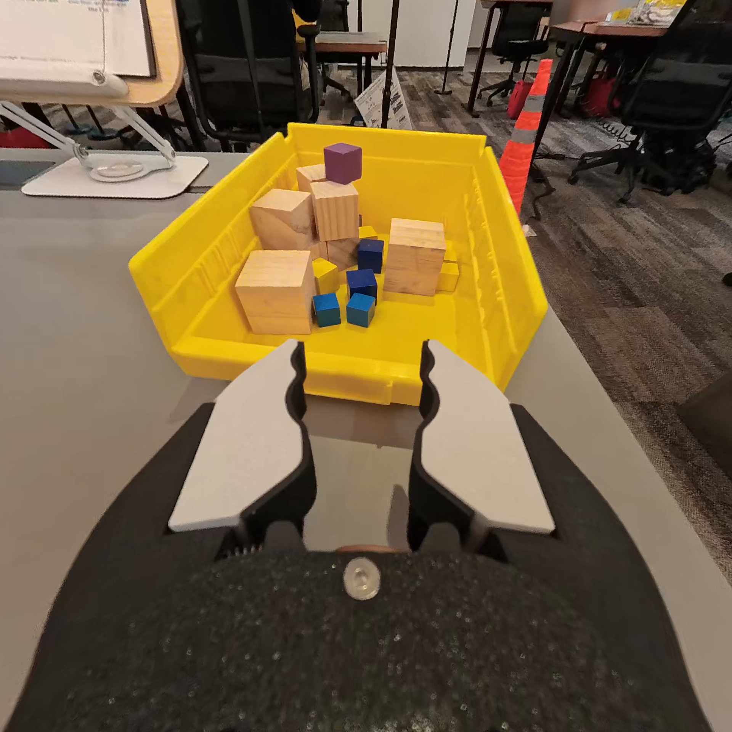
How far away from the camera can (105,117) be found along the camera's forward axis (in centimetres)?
295.6

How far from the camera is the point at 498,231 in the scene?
220 mm

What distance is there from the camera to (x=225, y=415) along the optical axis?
8.6cm

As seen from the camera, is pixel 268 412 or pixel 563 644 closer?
pixel 563 644

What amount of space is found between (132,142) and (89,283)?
9.648 feet

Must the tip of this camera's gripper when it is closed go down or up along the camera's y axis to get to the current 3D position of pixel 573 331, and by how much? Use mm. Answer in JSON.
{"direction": "up", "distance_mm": 133}

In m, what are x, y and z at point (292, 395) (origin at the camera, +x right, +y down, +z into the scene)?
(-0.023, 0.009, 0.096)

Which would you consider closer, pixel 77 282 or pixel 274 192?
pixel 274 192

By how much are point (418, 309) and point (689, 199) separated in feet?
10.009

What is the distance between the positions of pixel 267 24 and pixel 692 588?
1862mm

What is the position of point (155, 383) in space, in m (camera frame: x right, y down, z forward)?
(-0.162, 0.013, 0.236)

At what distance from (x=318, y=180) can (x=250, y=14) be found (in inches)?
59.35

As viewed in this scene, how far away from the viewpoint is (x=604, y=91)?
3309 mm

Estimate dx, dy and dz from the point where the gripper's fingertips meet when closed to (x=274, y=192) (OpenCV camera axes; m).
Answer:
(-0.080, -0.144, 0.128)

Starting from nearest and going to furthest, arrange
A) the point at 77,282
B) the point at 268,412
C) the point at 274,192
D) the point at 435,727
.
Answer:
the point at 435,727 → the point at 268,412 → the point at 274,192 → the point at 77,282

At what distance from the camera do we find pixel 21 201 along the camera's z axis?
16.72 inches

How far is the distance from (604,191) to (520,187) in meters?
1.115

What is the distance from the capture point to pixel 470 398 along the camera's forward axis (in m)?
0.094

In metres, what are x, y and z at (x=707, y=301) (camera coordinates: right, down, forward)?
(1.570, -0.295, 1.412)

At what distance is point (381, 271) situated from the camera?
328 millimetres

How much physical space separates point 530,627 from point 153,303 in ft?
0.677

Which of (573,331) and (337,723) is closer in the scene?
(337,723)

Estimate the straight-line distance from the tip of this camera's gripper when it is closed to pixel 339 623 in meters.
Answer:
0.110

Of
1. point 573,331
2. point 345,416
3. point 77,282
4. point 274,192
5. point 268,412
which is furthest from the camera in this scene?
point 573,331

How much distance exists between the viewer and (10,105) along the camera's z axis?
1.261ft

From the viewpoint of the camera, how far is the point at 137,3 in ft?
1.036

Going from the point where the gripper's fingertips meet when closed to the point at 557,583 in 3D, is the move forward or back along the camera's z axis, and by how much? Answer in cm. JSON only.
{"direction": "back", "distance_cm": 9.1}
